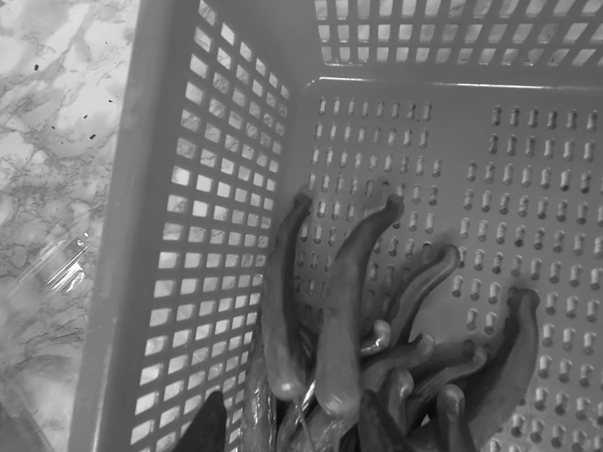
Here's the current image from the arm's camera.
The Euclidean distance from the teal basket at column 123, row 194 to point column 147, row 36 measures 5.3 centimetres.
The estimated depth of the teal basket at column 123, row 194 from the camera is 11.0 centimetres.
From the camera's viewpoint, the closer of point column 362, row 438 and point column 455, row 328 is point column 362, row 438.
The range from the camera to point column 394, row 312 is 17.3 centimetres.
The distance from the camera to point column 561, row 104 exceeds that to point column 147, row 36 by 6.8 centimetres.
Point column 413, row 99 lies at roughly 19.3 centimetres from the camera.
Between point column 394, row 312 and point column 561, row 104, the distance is 13.5 centimetres.
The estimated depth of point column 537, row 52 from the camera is 16.5 centimetres.
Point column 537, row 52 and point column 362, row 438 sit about 18.4 centimetres from each other.
